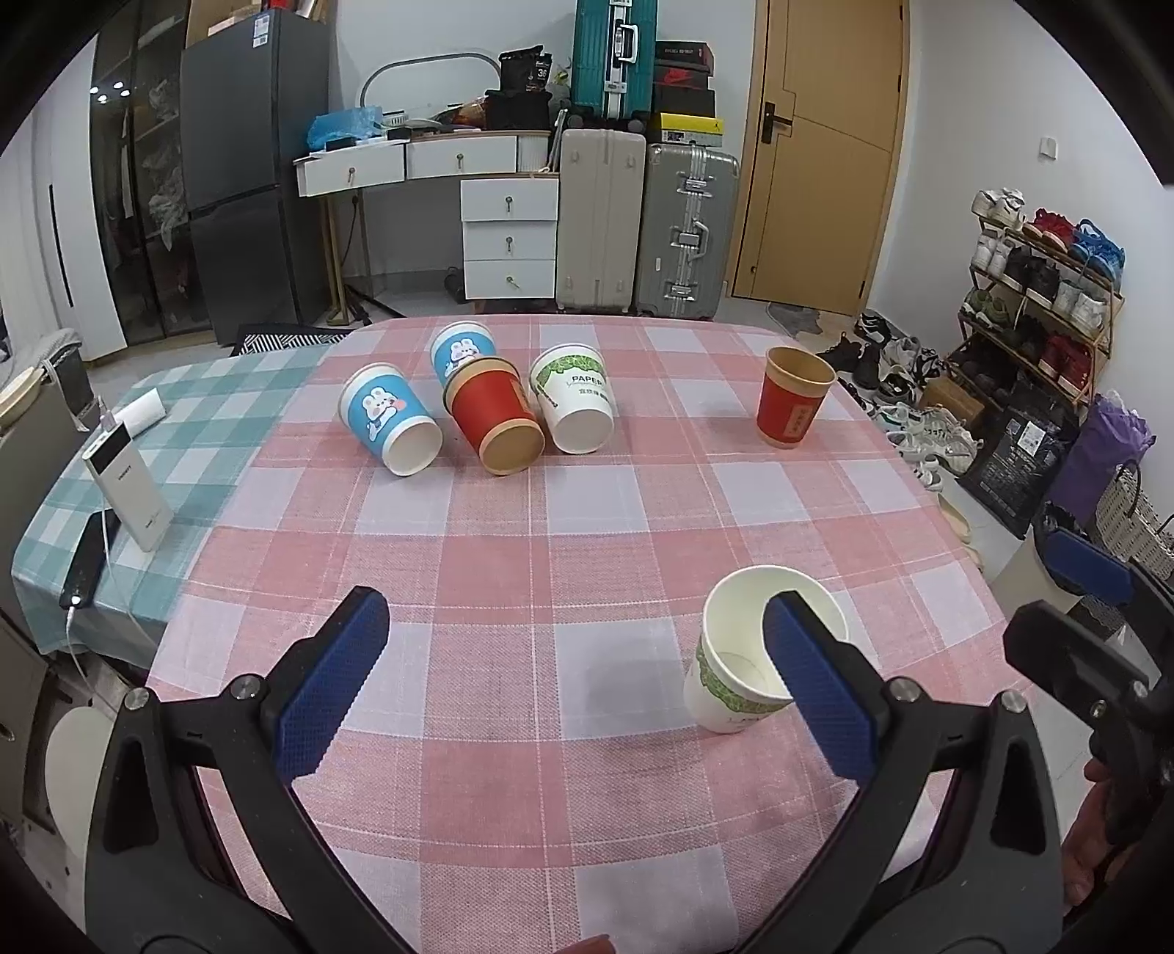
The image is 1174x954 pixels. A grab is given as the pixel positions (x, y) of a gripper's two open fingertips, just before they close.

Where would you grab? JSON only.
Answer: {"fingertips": [[348, 437], [427, 402]]}

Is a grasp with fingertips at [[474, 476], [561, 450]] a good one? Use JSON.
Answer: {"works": false, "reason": "slips"}

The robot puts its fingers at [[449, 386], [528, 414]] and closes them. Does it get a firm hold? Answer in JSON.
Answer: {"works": false, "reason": "slips"}

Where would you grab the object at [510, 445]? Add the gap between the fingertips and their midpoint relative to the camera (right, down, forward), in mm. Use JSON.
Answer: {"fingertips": [[450, 426], [537, 407]], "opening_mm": 79, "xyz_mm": [-69, -40, 380]}

